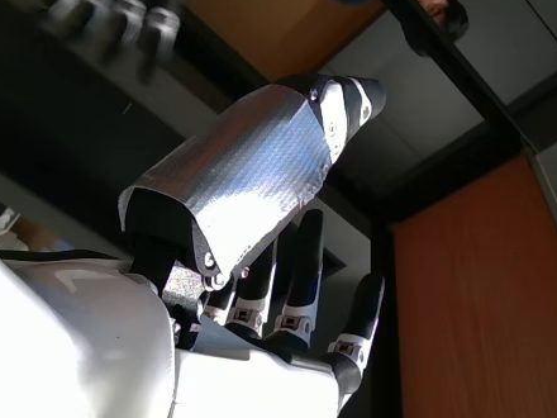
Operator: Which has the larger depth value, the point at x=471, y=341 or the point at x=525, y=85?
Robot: the point at x=525, y=85
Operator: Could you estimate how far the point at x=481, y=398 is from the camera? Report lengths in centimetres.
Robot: Somewhere near 59 centimeters.
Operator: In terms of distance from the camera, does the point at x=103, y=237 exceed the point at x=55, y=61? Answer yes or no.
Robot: Yes
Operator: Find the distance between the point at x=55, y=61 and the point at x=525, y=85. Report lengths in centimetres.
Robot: 214 centimeters or so.
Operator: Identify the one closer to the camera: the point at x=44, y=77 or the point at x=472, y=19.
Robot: Should be the point at x=472, y=19.
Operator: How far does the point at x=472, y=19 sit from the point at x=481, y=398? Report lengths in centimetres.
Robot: It comes to 184 centimeters.
